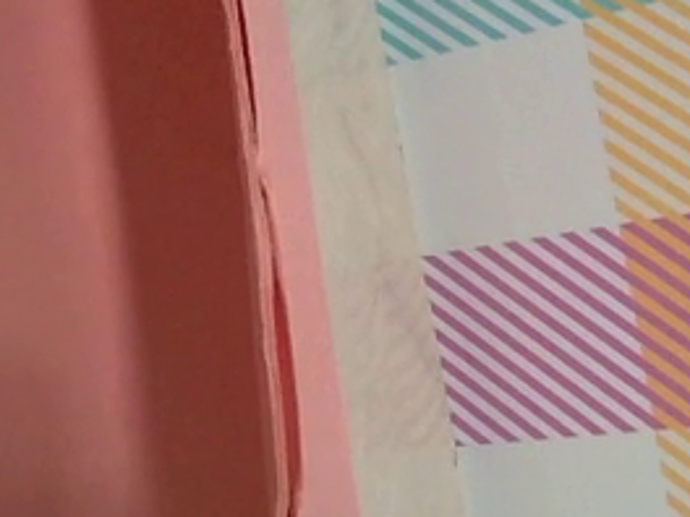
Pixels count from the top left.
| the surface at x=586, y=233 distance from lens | 17 inches |
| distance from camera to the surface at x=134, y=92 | 5 inches |
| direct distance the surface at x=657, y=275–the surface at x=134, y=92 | 13 inches |
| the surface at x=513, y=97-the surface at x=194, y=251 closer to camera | The surface at x=194, y=251 |
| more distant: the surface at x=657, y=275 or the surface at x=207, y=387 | The surface at x=657, y=275 |
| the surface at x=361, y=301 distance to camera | 15 inches |
